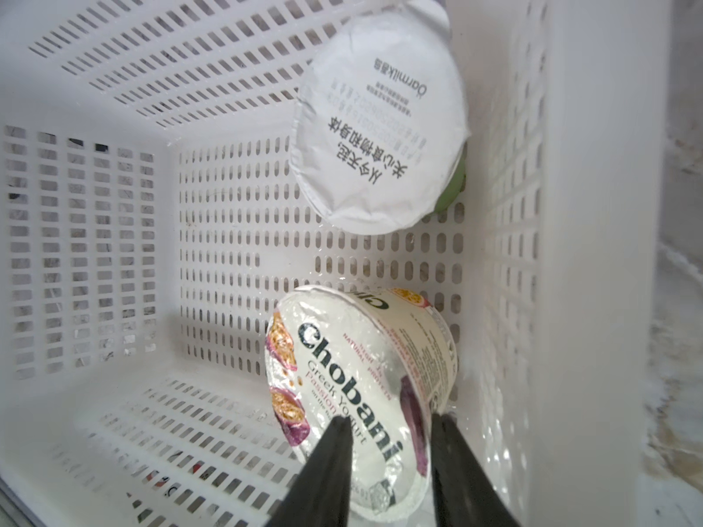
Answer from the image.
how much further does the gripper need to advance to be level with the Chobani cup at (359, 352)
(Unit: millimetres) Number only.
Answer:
24
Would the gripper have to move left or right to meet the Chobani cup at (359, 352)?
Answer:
left
